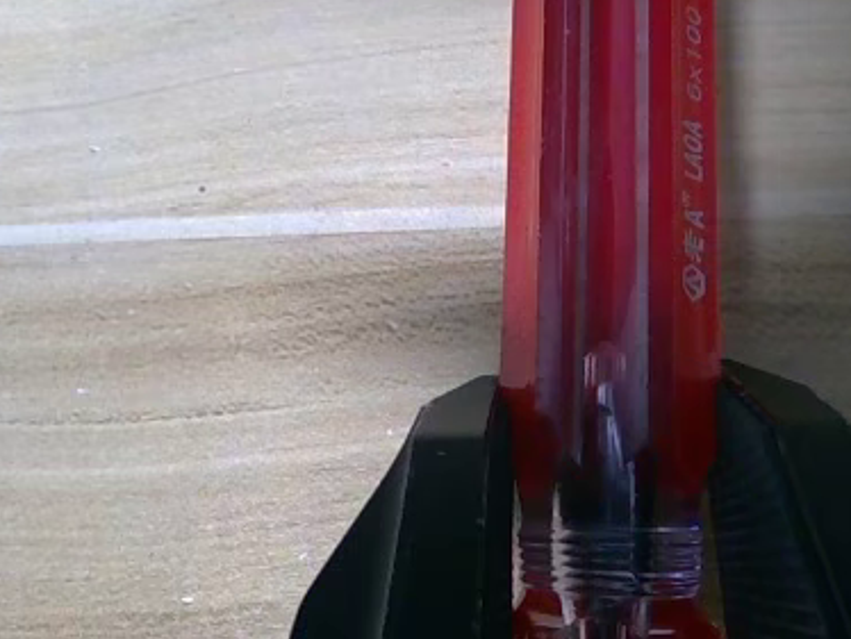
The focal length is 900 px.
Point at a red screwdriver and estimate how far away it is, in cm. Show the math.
Pixel: (613, 292)
Endpoints: (501, 377), (717, 375)
Size in the image = √((717 − 501)² + (377 − 375)²) = 216 px
Physical size ≈ 2.2 cm
Depth = focal length × physical size / size in the image = 900 × 2.2 / 216 = 9.2 cm
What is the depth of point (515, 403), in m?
0.09
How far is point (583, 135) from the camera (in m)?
0.09
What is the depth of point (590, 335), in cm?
9.0
